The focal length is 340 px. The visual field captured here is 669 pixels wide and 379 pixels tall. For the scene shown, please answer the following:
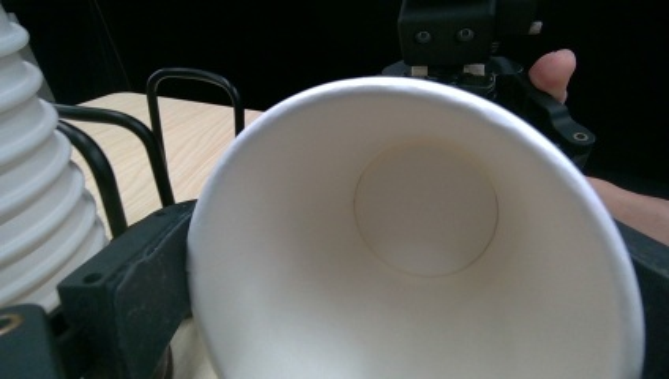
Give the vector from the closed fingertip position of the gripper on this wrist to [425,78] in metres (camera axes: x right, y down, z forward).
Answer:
(0.041, -0.070, 0.079)

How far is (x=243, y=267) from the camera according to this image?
0.076 m

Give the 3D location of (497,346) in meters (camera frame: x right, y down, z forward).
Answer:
(0.034, 0.033, 0.071)

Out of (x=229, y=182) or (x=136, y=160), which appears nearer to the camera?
(x=229, y=182)

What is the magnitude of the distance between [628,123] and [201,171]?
86.1 cm

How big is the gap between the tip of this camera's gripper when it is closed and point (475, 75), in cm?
11.9

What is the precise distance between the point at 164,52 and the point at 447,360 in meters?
1.310

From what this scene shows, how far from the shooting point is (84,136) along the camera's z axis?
129mm

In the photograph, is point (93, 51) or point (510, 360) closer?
point (510, 360)

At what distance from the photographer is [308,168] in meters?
0.076

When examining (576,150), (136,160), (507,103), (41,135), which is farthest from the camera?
(136,160)

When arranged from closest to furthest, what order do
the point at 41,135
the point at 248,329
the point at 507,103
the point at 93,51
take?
the point at 248,329 < the point at 41,135 < the point at 507,103 < the point at 93,51

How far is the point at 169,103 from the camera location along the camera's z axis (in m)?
0.549

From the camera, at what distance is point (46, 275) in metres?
0.106

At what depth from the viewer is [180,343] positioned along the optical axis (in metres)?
0.199

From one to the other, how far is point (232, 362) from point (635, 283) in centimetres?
7.2

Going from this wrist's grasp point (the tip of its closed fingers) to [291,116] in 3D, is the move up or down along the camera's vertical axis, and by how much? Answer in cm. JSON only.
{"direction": "up", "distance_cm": 2.0}

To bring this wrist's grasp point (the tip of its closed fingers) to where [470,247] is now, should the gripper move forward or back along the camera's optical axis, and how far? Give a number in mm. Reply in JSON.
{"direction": "back", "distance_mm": 24}

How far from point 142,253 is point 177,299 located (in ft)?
0.043

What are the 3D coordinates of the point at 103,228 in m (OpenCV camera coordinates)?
(-0.097, 0.016, 0.142)

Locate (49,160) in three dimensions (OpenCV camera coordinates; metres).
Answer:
(-0.090, -0.009, 0.107)

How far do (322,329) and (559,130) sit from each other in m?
0.128

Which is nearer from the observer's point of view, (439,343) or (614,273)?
(614,273)

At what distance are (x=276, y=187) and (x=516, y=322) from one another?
0.188ft

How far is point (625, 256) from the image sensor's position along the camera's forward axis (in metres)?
0.049

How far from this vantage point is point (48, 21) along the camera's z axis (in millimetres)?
1091

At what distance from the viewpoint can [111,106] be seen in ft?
1.729
